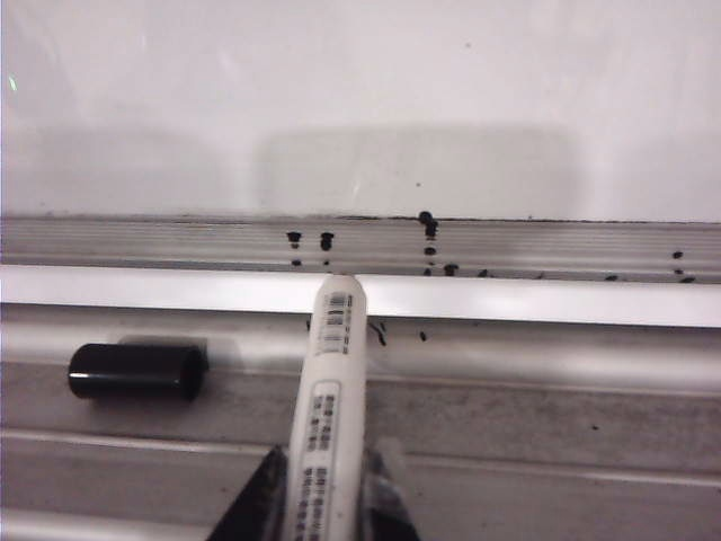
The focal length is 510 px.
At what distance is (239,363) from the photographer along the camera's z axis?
0.478 ft

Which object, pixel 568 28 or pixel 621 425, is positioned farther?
pixel 621 425

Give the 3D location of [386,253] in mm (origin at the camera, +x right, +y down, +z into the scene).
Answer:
(6, -4, 141)

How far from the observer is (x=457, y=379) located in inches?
5.51

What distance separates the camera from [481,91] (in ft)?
0.371

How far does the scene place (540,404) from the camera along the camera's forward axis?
0.133m

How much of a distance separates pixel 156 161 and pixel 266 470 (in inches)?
3.38

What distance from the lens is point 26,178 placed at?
0.463 feet

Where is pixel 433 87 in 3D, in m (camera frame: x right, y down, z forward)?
(0.015, -0.040, 0.114)

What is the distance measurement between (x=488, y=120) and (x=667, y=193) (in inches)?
1.91

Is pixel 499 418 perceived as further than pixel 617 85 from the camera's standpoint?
Yes

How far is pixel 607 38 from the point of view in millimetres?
104

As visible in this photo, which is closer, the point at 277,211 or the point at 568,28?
the point at 568,28

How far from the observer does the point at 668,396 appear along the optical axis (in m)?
0.133

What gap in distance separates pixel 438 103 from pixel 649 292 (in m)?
0.076

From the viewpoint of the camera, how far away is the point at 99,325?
6.19 inches

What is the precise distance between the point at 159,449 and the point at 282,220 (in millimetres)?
66

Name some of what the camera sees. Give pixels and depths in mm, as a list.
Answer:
- whiteboard tray [541, 298]: 141 mm
- loose black cap [139, 370]: 138 mm
- marker [325, 418]: 98 mm
